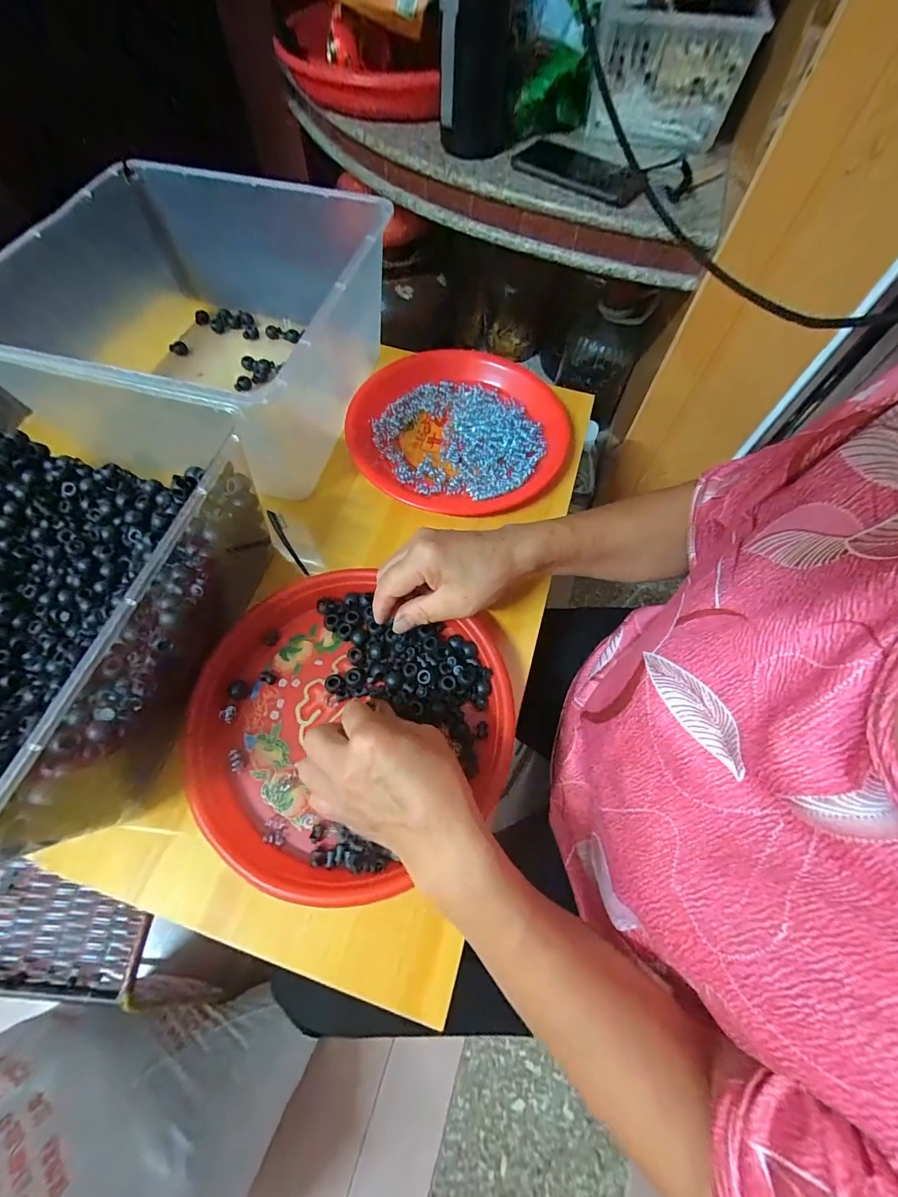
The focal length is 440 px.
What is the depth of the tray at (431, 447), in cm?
46.5
